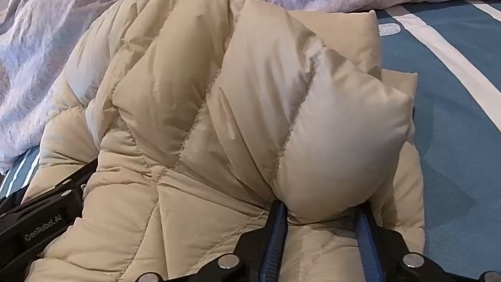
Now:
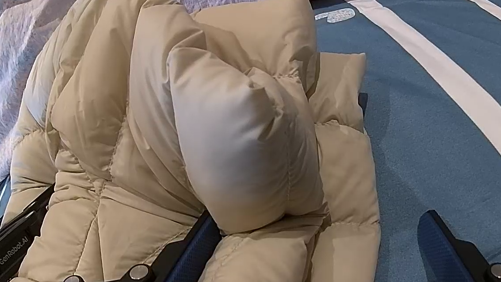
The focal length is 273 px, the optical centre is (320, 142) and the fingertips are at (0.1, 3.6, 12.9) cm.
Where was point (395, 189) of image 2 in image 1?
[440, 198]
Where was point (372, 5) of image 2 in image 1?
[416, 22]
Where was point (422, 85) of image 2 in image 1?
[464, 104]
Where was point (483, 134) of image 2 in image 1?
out of view
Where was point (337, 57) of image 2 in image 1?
[394, 74]
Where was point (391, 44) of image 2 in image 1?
[435, 62]
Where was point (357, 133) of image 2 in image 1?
[408, 145]
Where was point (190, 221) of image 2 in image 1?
[255, 212]
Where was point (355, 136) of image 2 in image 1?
[407, 148]
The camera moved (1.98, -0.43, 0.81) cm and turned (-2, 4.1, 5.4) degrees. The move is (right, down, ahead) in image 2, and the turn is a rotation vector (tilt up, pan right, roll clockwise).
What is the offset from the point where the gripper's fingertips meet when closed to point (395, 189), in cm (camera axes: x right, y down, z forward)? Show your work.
In image 1: (440, 198)
Lens distortion: too large to triangulate
Estimated depth: about 13.6 cm
Right of the camera: about 3.9 cm
Down from the camera: about 2.4 cm
From the fingertips = (right, down, depth) - fingertips = (3.9, 2.4, 13.6) - (0.1, 3.6, 12.9) = (3.8, -1.2, 0.7) cm
Between the fingers? maybe
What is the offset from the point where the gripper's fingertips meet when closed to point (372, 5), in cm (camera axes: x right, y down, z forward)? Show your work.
In image 1: (416, 22)
Lens distortion: too large to triangulate
Estimated depth: about 27.7 cm
Right of the camera: about 5.8 cm
Down from the camera: about -15.5 cm
From the fingertips = (right, down, depth) - fingertips = (5.8, -15.5, 27.7) - (0.1, 3.6, 12.9) = (5.7, -19.1, 14.8) cm
Between the fingers? no
